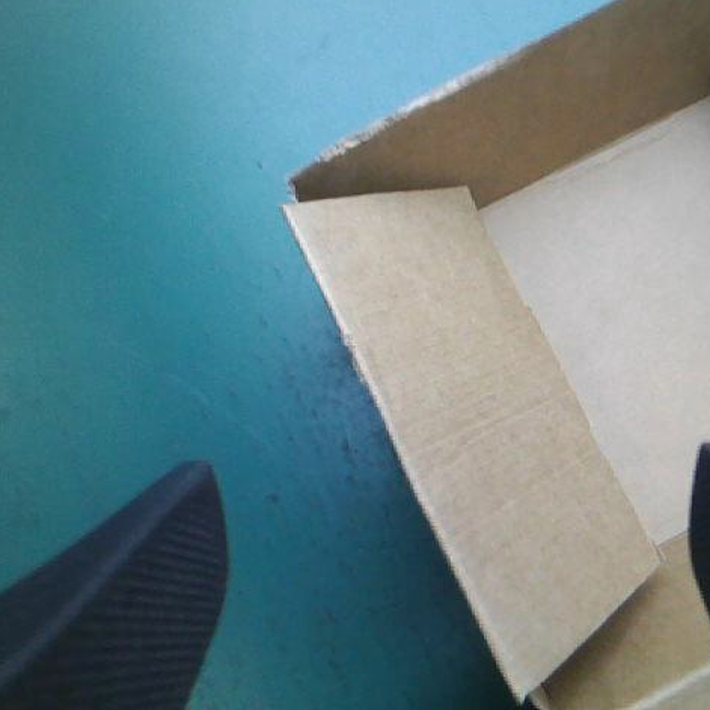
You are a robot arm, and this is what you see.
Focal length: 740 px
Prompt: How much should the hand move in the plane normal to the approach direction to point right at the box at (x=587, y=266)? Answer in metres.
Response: Right 0.068 metres; down 0.036 metres.

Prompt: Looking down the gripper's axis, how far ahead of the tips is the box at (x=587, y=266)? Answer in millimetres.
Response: Around 245 millimetres.

